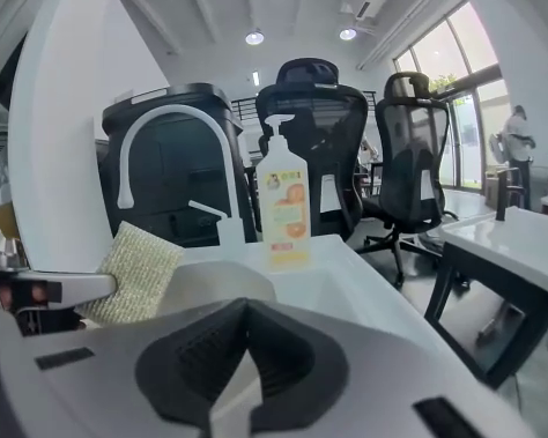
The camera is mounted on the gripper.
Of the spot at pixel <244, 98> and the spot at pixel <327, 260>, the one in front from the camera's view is the spot at pixel <327, 260>.
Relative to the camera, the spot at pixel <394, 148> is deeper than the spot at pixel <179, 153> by 0.287 metres.
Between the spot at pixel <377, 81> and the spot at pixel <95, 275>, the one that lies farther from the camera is the spot at pixel <377, 81>.
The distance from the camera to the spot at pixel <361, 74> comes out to 4.560 metres.
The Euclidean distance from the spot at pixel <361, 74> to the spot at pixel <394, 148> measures 6.203 metres.
